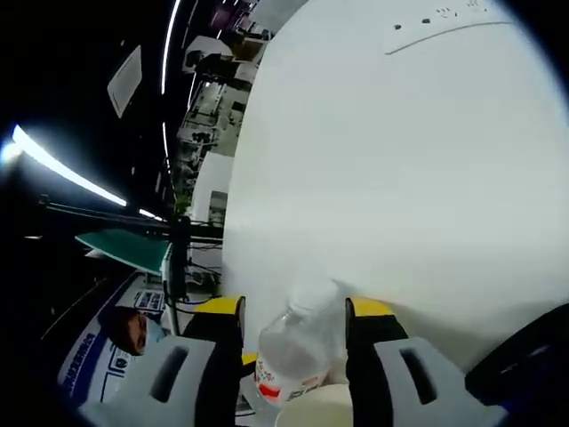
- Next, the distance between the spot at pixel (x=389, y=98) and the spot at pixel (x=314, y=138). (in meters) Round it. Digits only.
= 0.09
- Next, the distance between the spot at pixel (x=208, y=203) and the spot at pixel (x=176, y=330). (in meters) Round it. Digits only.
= 1.55
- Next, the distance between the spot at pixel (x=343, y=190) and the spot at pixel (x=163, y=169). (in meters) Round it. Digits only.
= 5.03
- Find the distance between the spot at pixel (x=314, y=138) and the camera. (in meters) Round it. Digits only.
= 0.19
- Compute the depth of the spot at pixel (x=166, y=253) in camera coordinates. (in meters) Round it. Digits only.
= 0.35
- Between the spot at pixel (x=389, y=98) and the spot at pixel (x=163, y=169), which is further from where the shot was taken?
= spot at pixel (x=163, y=169)
